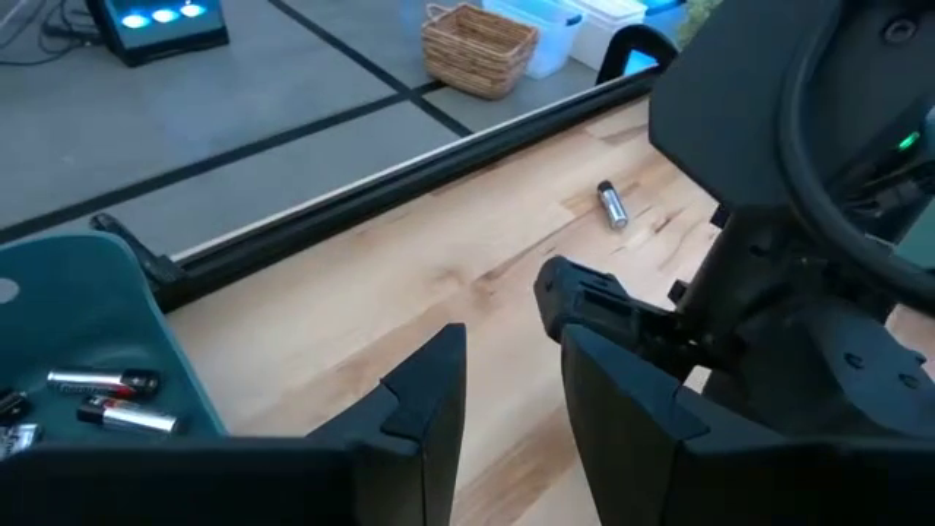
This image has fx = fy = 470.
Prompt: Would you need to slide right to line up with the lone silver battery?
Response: Yes.

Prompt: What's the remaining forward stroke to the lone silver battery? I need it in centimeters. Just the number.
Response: 30

